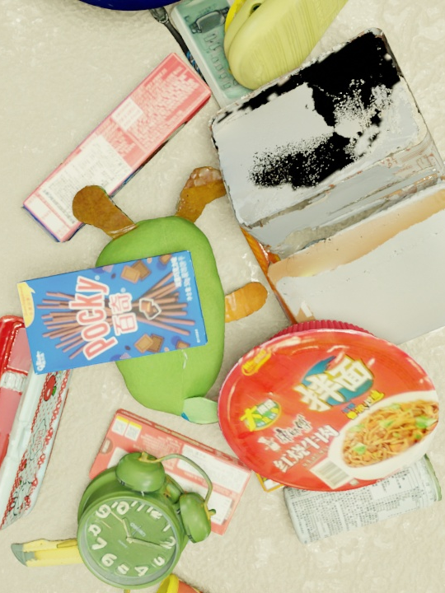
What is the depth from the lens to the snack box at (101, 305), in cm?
67.0
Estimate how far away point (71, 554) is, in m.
0.786
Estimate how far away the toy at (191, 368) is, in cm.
72.9
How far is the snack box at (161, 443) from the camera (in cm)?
77.8
